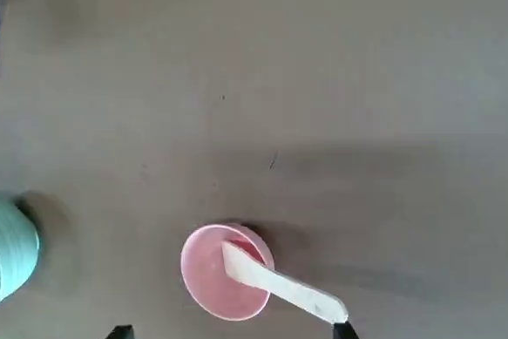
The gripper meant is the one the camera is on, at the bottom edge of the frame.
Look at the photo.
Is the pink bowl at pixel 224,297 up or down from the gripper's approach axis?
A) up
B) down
B

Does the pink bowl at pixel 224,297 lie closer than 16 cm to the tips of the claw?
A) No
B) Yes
A

